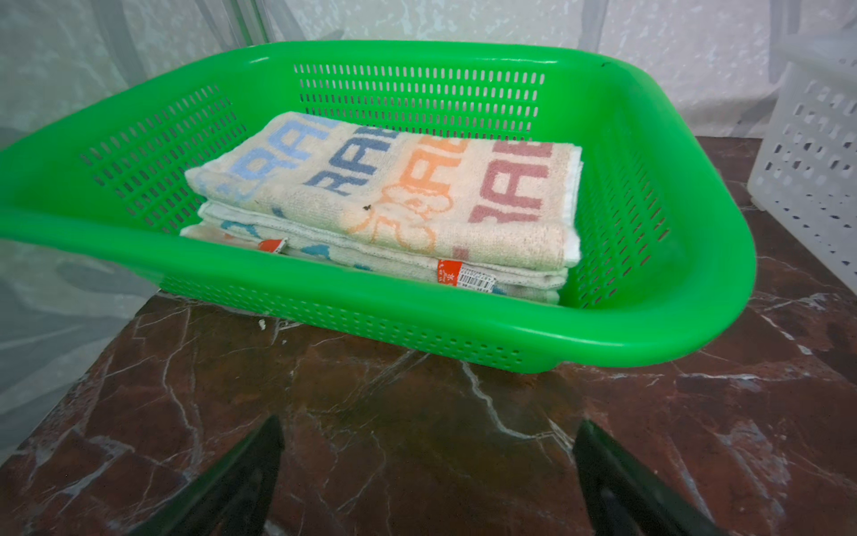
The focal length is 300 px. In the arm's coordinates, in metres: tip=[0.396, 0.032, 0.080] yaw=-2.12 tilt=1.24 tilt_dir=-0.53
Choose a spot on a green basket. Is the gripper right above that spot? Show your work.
Green basket: pixel (96, 194)
Spot straight below the gripper: (432, 491)
Offset right in the picture ≈ -0.220 m
Offset up in the picture ≈ 0.148 m
Picture right, in the arm's axes = (cos(yaw), sin(yaw)) = (cos(-2.12), sin(-2.12)) = (-0.522, -0.853)
Picture up, in the arm's axes = (-sin(yaw), cos(yaw)) = (0.853, -0.522)
Move = offset right × picture right + offset up × picture up = -0.220 × (-0.522, -0.853) + 0.148 × (0.853, -0.522) = (0.241, 0.110) m
Target = tip + move = (0.396, 0.032) + (0.241, 0.110) = (0.637, 0.142) m
Length of the move = √(0.241² + 0.110²) = 0.265 m
Lined up (within 0.02 m)? 0.265 ≥ 0.02, so no
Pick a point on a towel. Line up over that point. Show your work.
Towel: pixel (442, 198)
Spot straight below the gripper: (432, 491)
Offset right in the picture ≈ 0.013 m
Offset up in the picture ≈ 0.151 m
Picture right, in the arm's axes = (cos(yaw), sin(yaw)) = (cos(-2.12), sin(-2.12)) = (-0.522, -0.853)
Picture up, in the arm's axes = (-sin(yaw), cos(yaw)) = (0.853, -0.522)
Move = offset right × picture right + offset up × picture up = 0.013 × (-0.522, -0.853) + 0.151 × (0.853, -0.522) = (0.122, -0.090) m
Target = tip + move = (0.396, 0.032) + (0.122, -0.090) = (0.518, -0.058) m
Length of the move = √(0.122² + (-0.090)²) = 0.152 m
Lined up already (within 0.02 m)? 0.152 ≥ 0.02, so no
